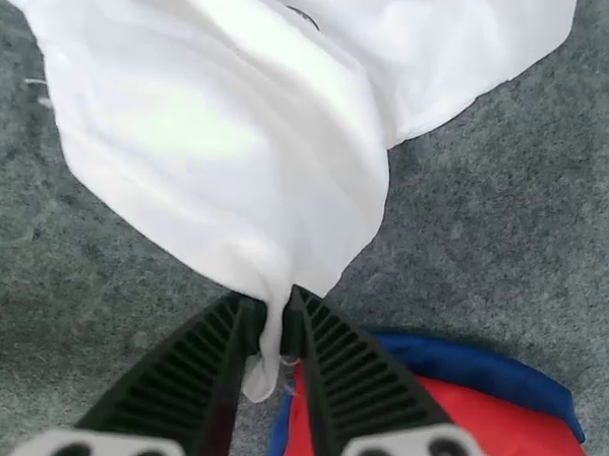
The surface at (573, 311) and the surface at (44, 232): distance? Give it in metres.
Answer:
0.287
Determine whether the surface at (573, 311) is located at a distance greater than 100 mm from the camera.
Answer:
yes
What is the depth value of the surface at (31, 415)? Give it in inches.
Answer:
9.8
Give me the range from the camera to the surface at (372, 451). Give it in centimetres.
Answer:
7.5
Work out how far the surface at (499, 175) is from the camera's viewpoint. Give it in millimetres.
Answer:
230
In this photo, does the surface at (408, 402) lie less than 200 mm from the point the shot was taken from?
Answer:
yes
